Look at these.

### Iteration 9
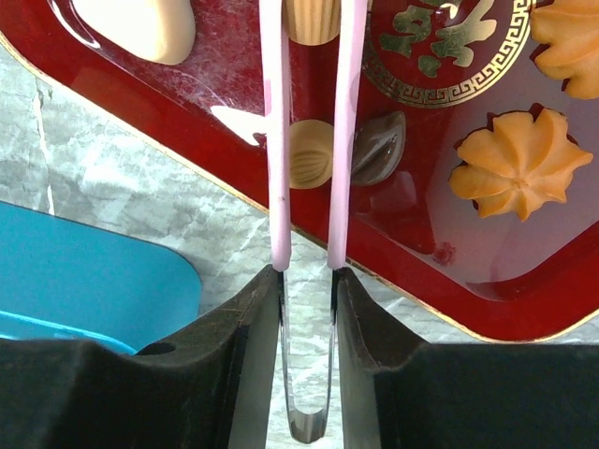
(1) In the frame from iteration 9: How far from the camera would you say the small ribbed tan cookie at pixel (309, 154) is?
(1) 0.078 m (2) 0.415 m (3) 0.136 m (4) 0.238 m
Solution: 3

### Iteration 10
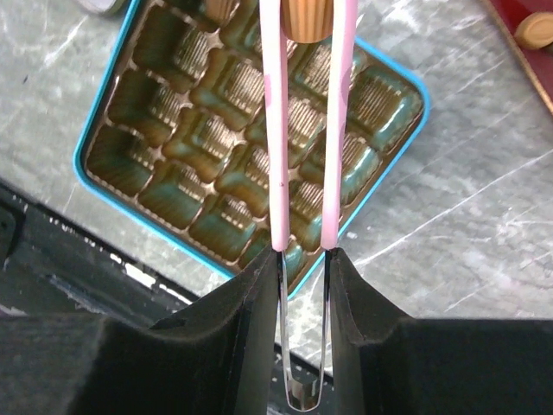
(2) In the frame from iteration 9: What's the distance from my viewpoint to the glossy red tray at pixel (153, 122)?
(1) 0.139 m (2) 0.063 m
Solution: 1
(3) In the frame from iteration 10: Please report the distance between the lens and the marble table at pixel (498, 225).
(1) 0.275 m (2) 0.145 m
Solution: 1

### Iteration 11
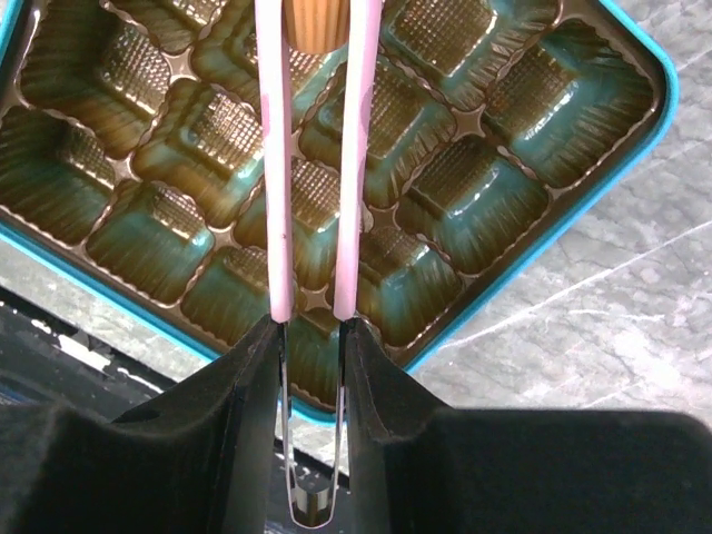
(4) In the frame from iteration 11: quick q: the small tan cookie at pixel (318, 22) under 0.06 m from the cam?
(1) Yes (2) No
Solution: 2
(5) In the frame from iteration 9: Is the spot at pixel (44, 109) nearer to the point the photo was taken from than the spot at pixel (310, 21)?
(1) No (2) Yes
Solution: 1
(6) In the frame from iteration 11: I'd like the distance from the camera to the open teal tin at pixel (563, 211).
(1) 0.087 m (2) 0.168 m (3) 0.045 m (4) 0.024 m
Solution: 2
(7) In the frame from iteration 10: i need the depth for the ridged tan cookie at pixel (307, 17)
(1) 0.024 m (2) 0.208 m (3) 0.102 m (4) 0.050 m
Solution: 3
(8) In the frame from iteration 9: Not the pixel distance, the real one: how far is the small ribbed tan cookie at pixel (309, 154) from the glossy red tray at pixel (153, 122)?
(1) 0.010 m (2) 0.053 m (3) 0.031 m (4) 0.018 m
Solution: 2
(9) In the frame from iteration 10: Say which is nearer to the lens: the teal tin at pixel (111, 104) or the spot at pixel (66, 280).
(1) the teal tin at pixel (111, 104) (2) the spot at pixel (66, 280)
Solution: 1
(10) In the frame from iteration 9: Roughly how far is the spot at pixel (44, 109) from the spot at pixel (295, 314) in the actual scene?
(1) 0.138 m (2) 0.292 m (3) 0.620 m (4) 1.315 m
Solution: 1
